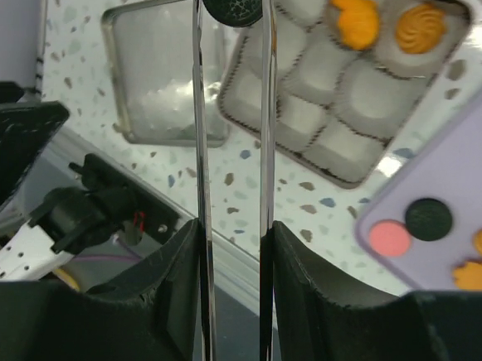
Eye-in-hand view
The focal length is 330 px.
### If the image centre were the origin and the x-axis pointed right, would the purple tray at [455, 170]'s x value be positive or negative?
Positive

### Which side of the frame should the arm head for if it wants to touch the orange cookie at [475, 276]: left or right?
Right

### If you push the orange cookie at [475, 276] sideways from its left side, as seen from the camera, does it move away from the gripper or toward the gripper?
Away from the gripper

